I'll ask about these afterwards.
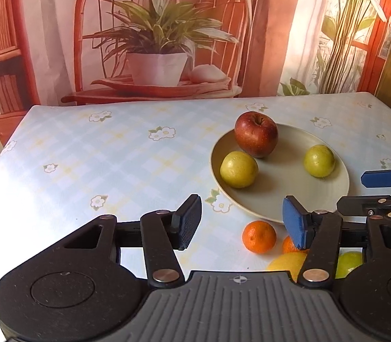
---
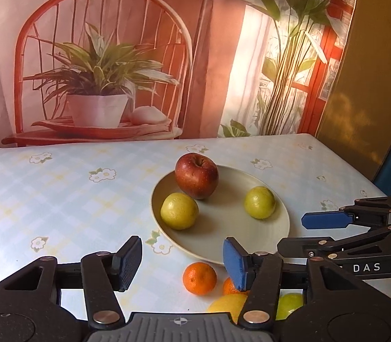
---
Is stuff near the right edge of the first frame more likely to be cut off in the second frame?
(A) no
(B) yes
(A)

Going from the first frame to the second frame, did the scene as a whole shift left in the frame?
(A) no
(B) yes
(B)

